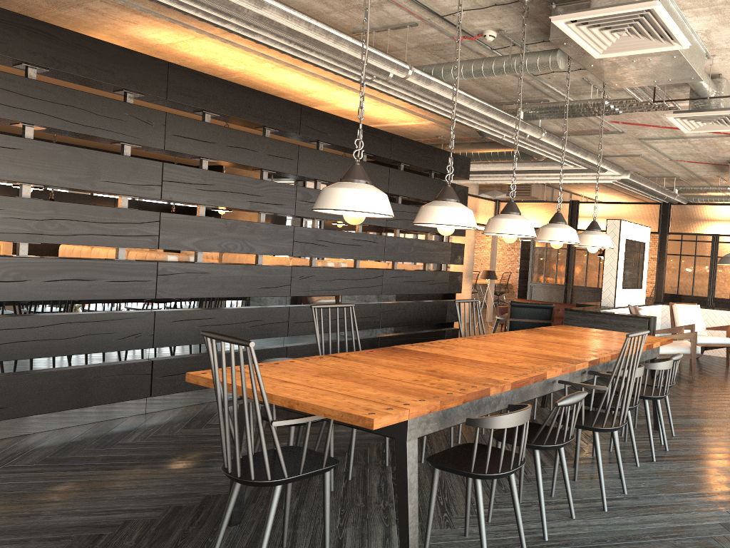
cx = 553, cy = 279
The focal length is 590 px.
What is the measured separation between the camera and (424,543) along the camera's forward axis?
270 centimetres

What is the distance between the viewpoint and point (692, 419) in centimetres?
566

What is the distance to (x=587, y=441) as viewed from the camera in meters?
4.73

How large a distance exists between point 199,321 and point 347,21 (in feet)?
8.93

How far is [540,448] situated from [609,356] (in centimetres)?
122

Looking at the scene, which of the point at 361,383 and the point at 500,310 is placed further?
the point at 500,310

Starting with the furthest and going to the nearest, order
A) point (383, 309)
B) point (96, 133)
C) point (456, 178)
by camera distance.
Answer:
1. point (456, 178)
2. point (383, 309)
3. point (96, 133)

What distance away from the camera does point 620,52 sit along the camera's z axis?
144 inches

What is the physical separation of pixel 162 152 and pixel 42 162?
2.91 feet

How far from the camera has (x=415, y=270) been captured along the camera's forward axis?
7236 millimetres

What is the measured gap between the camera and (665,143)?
7.94m

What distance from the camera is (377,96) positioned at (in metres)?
6.54

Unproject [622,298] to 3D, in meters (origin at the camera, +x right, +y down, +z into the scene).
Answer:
(1.05, 0.28, 8.95)

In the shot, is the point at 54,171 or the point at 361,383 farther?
the point at 54,171

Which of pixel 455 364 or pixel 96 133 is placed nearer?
pixel 455 364

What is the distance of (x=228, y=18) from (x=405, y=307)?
13.3 feet

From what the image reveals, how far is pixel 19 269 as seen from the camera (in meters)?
3.86

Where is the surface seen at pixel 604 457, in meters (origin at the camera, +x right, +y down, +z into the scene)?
(0.38, 1.30, 4.35)

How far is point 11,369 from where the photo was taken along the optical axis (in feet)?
12.8

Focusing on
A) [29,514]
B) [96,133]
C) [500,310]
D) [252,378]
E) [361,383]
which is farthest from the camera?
[500,310]

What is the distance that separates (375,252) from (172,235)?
2.19 m

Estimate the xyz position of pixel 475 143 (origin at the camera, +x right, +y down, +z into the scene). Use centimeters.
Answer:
(-108, -191, 828)

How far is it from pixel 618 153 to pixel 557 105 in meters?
3.29
